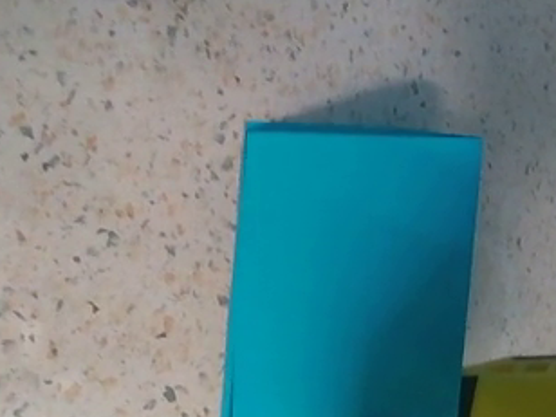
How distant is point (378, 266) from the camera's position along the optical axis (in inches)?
7.88

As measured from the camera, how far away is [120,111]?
0.490 feet

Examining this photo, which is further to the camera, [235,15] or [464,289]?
[464,289]

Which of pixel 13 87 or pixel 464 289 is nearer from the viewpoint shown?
pixel 13 87

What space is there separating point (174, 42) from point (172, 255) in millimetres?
50

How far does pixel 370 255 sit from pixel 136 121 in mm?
80

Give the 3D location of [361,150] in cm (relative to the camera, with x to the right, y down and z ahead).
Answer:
(2.3, -1.6, 19.2)

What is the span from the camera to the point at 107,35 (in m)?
0.14

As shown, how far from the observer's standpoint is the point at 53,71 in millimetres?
136

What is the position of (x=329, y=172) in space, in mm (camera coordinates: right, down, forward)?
(14, -10, 189)

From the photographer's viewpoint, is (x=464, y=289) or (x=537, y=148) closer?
(x=464, y=289)

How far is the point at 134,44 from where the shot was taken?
0.15 m

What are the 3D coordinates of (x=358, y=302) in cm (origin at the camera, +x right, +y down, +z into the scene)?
(2.2, 2.6, 19.9)

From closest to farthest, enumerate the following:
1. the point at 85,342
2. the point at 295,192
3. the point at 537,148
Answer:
1. the point at 85,342
2. the point at 295,192
3. the point at 537,148

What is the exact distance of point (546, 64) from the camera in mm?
299

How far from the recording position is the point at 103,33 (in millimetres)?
143

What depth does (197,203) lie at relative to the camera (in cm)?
17.0

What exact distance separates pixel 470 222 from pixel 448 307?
0.087 feet

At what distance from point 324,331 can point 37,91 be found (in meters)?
0.10

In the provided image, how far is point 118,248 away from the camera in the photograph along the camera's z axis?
15.5 cm

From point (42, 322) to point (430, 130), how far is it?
0.15 m

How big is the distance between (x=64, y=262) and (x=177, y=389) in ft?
0.16

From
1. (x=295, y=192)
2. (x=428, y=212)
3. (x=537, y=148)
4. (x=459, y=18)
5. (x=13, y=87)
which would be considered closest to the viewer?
(x=13, y=87)
